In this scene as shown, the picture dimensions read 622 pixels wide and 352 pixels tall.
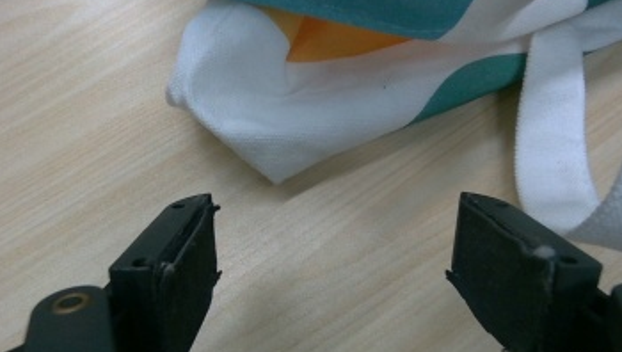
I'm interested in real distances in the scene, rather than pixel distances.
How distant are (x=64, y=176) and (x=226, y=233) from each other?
69 mm

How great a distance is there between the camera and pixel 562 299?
64mm

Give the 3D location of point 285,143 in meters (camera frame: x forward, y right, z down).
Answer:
(0.127, -0.008, -0.011)

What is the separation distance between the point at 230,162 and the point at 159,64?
59mm

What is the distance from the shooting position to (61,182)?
0.146 m

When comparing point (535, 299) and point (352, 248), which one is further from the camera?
point (352, 248)

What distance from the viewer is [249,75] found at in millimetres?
132

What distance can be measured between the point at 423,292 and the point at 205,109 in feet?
0.301

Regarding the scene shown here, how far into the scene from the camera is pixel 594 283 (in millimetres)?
63

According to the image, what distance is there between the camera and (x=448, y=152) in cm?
14.6

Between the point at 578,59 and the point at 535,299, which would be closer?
the point at 535,299

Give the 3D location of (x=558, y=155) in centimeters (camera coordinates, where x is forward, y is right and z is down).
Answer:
(13.5, 8.6, -0.7)

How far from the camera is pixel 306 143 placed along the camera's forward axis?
0.130 metres

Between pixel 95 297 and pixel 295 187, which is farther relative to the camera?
pixel 295 187

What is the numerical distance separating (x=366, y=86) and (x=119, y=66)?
0.108m

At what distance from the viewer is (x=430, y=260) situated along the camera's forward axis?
13.0cm

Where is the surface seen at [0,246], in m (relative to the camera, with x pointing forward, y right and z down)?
(0.136, -0.112, 0.025)

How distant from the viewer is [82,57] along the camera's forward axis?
171 millimetres

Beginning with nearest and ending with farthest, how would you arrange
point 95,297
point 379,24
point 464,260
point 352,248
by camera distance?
1. point 95,297
2. point 464,260
3. point 379,24
4. point 352,248

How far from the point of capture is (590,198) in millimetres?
126

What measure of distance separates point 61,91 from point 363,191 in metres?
0.135

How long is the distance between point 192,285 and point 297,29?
9.9 cm

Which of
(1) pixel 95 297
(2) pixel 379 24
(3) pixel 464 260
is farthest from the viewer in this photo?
(2) pixel 379 24
